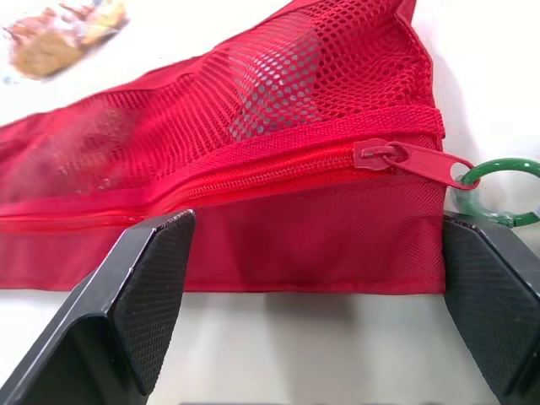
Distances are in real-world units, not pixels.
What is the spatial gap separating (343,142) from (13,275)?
0.541 feet

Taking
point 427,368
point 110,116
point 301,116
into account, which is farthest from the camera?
point 110,116

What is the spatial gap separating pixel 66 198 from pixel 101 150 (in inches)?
1.22

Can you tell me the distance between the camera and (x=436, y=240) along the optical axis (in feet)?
0.281

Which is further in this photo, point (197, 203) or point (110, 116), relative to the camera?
point (110, 116)

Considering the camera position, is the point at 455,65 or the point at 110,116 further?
the point at 110,116

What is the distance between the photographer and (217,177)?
111mm

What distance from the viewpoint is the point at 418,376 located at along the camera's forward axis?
0.266 feet

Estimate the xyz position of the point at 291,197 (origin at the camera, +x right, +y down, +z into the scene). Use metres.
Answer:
(0.006, -0.001, 0.099)

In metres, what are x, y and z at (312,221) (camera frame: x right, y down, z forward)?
(0.013, 0.006, 0.099)

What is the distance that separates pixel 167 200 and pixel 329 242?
0.064m

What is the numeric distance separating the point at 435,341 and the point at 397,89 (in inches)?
2.90

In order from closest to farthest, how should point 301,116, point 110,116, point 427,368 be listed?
point 427,368, point 301,116, point 110,116

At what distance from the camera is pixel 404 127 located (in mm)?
92

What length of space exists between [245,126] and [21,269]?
5.13 inches

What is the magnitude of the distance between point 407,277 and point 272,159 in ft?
0.169

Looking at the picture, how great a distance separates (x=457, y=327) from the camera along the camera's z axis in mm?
77

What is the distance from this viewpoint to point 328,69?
11.6 cm

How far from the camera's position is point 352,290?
9.7cm

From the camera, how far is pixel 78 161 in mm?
164

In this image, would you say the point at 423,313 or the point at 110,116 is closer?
the point at 423,313

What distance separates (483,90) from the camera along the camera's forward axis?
114 mm

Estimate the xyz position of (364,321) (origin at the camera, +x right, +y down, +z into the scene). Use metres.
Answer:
(0.027, 0.034, 0.093)
